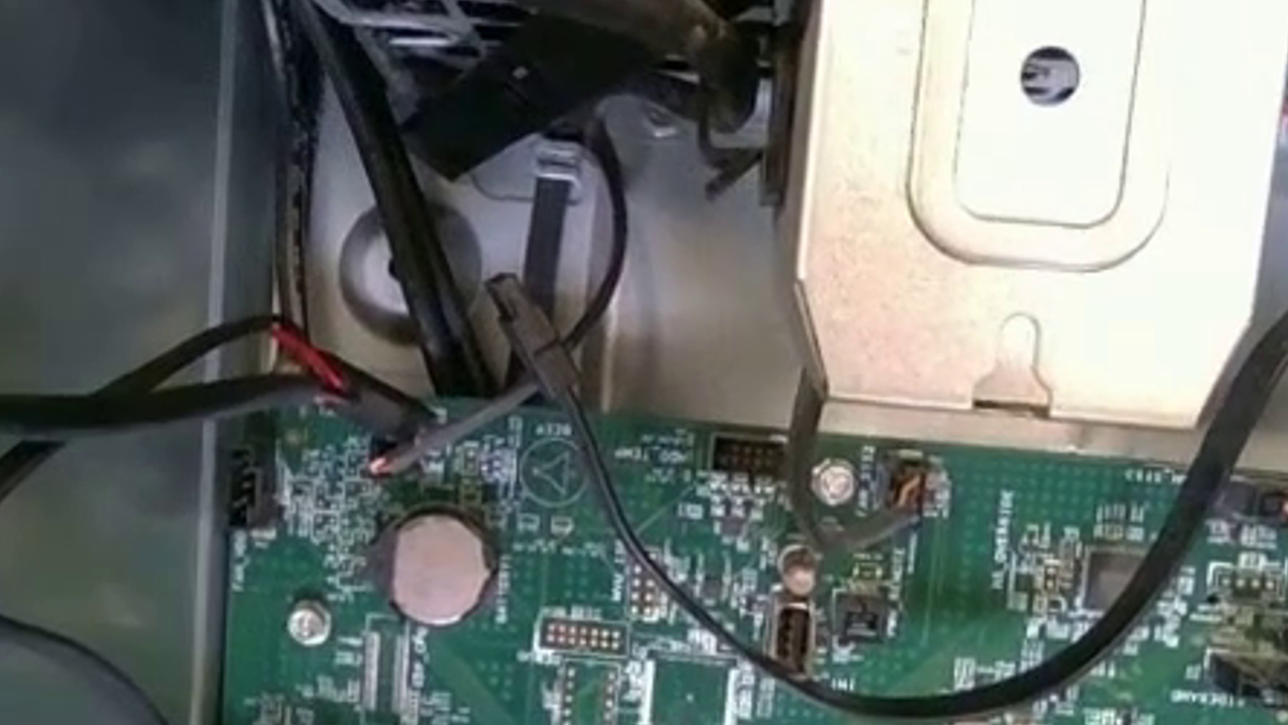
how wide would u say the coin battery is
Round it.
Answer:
2 cm
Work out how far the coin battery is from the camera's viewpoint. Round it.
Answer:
21 cm
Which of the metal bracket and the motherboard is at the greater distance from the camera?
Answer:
the motherboard
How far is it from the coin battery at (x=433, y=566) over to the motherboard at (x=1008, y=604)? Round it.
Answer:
11 cm
